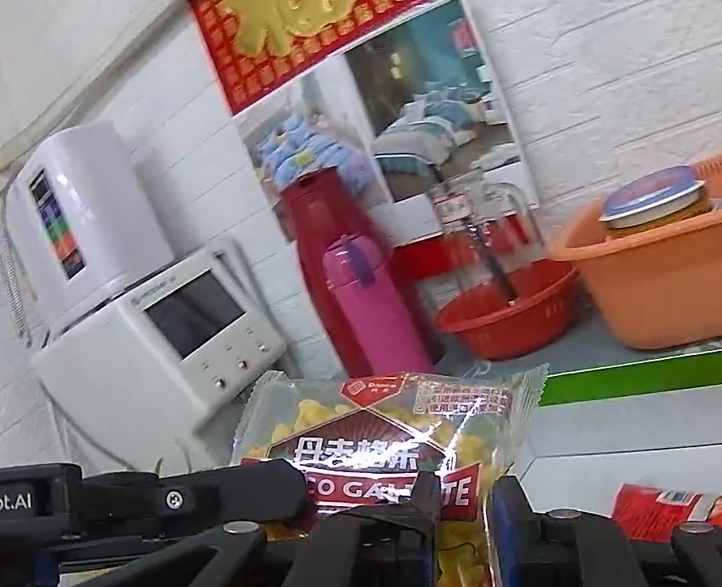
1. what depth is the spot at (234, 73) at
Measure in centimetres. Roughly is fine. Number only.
88
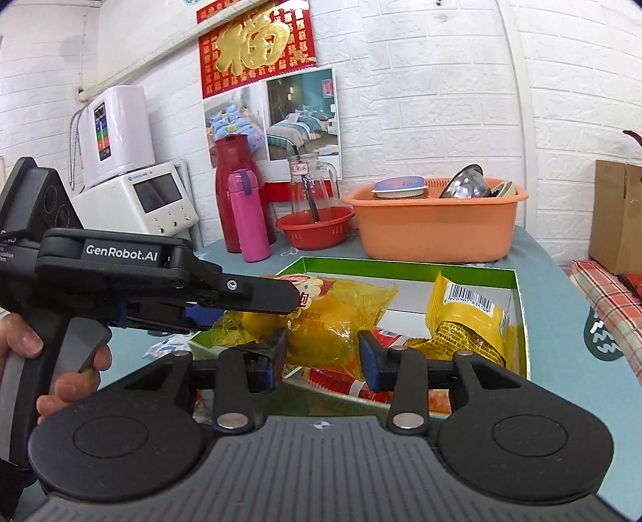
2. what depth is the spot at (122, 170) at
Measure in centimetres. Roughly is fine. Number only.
70
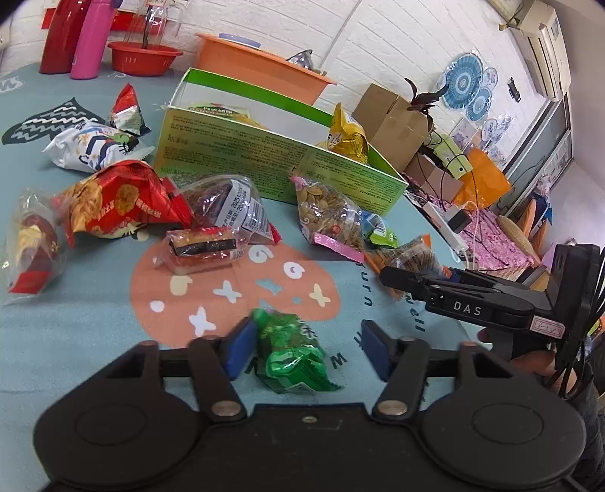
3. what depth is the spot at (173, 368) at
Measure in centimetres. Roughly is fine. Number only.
8
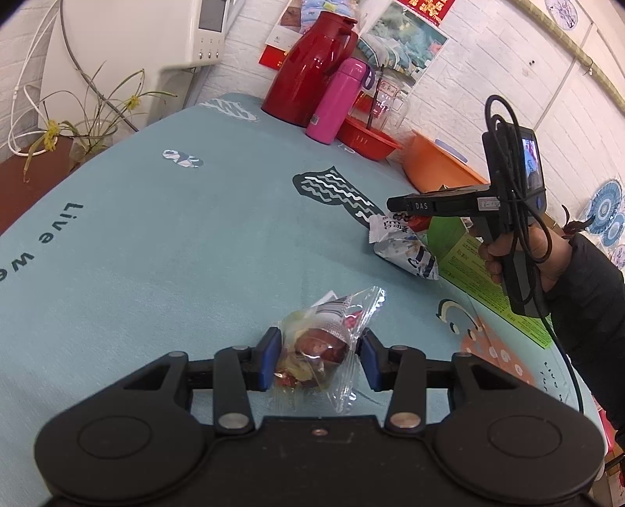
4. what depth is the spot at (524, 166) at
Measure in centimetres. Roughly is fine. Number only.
18
